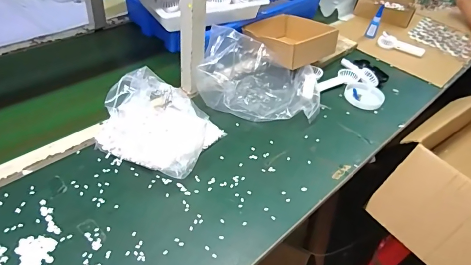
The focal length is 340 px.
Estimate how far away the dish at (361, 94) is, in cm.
89.3
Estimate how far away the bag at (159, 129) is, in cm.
66.6
